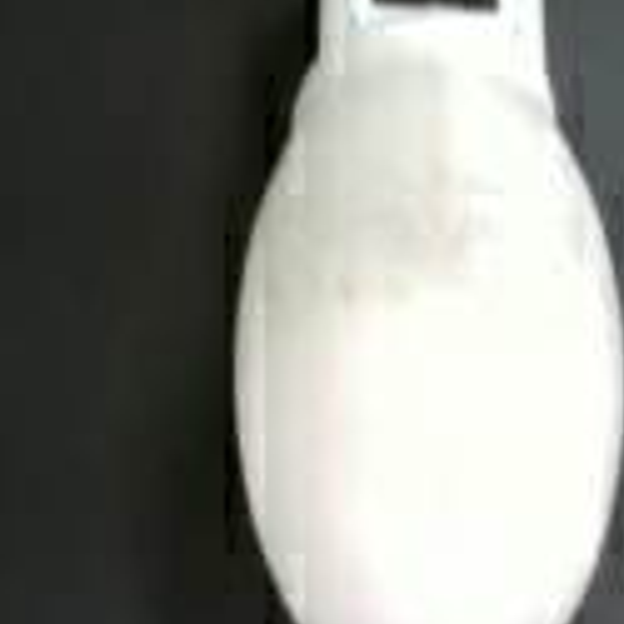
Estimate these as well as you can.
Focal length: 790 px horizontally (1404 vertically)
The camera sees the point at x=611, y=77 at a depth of 17.6cm.
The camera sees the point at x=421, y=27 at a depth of 12.5cm.
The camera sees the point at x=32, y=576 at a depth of 15.1cm.
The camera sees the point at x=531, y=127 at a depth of 11.5cm.
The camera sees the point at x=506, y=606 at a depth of 10.8cm.
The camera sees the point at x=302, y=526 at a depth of 11.3cm.
